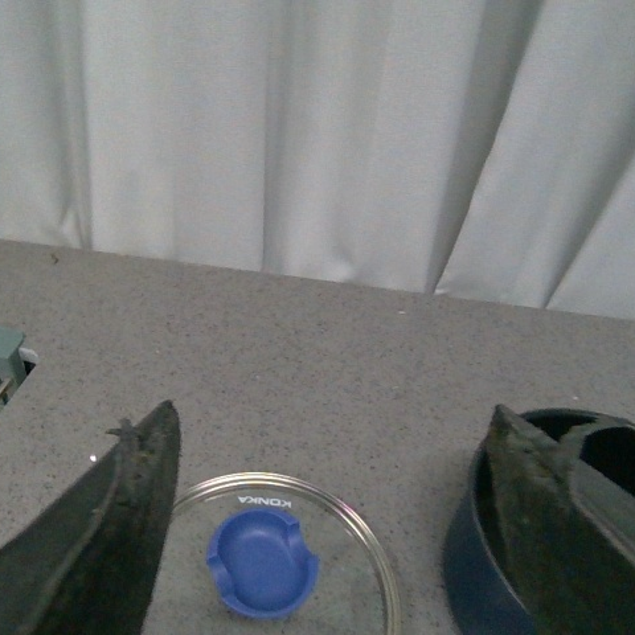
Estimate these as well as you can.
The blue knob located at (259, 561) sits 28.8cm from the camera.
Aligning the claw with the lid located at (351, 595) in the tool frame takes 3.4cm right and 23.6cm down.
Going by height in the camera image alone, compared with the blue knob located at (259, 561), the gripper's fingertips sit higher.
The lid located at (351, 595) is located 26.5cm from the end effector's fingertips.
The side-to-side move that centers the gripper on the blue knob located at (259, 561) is 2.0cm left.
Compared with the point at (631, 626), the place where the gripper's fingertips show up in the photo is higher.
